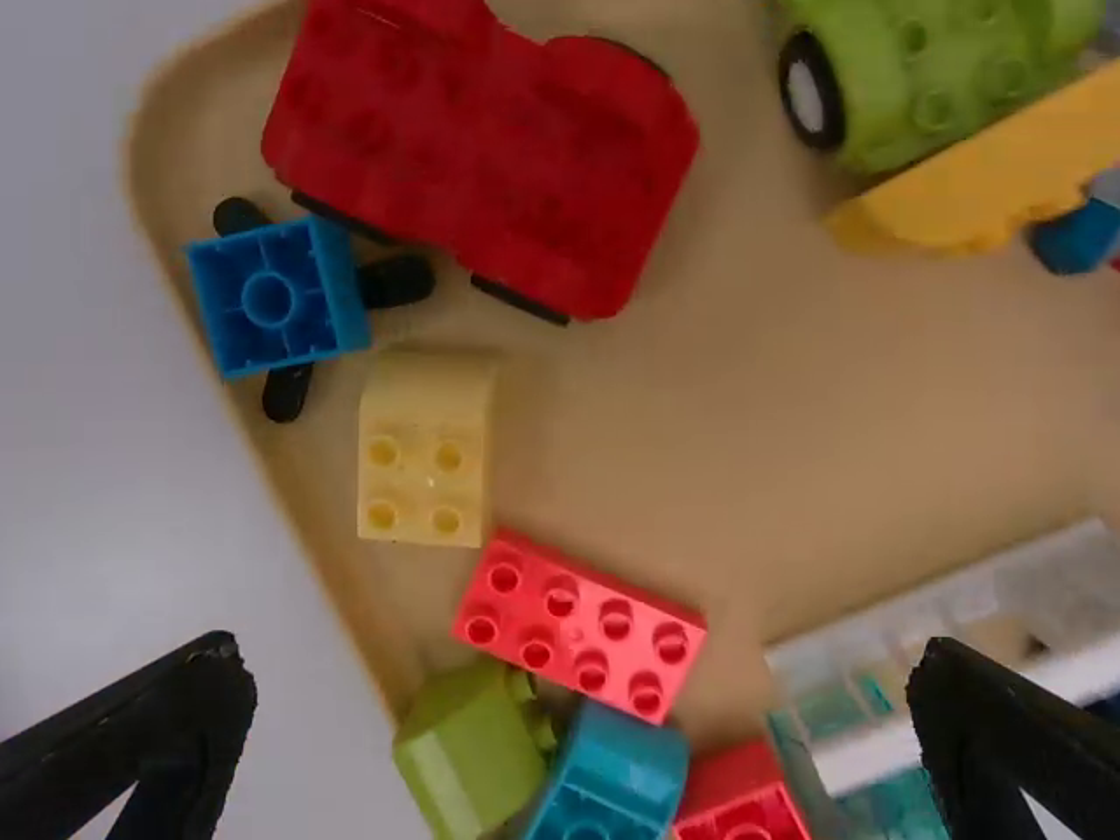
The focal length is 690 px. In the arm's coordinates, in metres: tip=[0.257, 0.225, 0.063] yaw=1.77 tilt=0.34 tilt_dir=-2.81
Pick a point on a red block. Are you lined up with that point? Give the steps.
Red block: at (620, 646)
Where the gripper would land: (593, 511)
Error right in the picture ≈ 0.007 m
Error up in the picture ≈ -0.035 m
Picture right, in the arm's axes = (cos(yaw), sin(yaw)) = (cos(1.77), sin(1.77)) = (-0.198, 0.980)
Picture up, in the arm's axes = (-sin(yaw), cos(yaw)) = (-0.980, -0.198)
Move = error right × picture right + error up × picture up = 0.007 × (-0.198, 0.980) + (-0.035) × (-0.980, -0.198) = (0.033, 0.014) m
Target = tip + move = (0.257, 0.225) + (0.033, 0.014) = (0.290, 0.239) m
Length of the move = √(0.033² + 0.014²) = 0.036 m
Lined up (within 0.02 m)? 0.036 ≥ 0.02, so no
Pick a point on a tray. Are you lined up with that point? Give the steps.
Tray: at (807, 427)
Where the gripper would land: (593, 511)
Error right in the picture ≈ 0.058 m
Error up in the picture ≈ 0.023 m
Picture right, in the arm's axes = (cos(yaw), sin(yaw)) = (cos(1.77), sin(1.77)) = (-0.198, 0.980)
Picture up, in the arm's axes = (-sin(yaw), cos(yaw)) = (-0.980, -0.198)
Move = error right × picture right + error up × picture up = 0.058 × (-0.198, 0.980) + 0.023 × (-0.980, -0.198) = (-0.034, 0.052) m
Target = tip + move = (0.257, 0.225) + (-0.034, 0.052) = (0.223, 0.277) m
Length of the move = √((-0.034)² + 0.052²) = 0.062 m
Lined up (within 0.02 m)? 0.062 ≥ 0.02, so no
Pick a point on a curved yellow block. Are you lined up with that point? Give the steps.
Curved yellow block: at (1012, 175)
Where the gripper would land: (593, 511)
Error right in the picture ≈ 0.087 m
Error up in the picture ≈ 0.078 m
Picture right, in the arm's axes = (cos(yaw), sin(yaw)) = (cos(1.77), sin(1.77)) = (-0.198, 0.980)
Picture up, in the arm's axes = (-sin(yaw), cos(yaw)) = (-0.980, -0.198)
Move = error right × picture right + error up × picture up = 0.087 × (-0.198, 0.980) + 0.078 × (-0.980, -0.198) = (-0.094, 0.070) m
Target = tip + move = (0.257, 0.225) + (-0.094, 0.070) = (0.163, 0.295) m
Length of the move = √((-0.094)² + 0.070²) = 0.117 m
Lined up (within 0.02 m)? 0.117 ≥ 0.02, so no
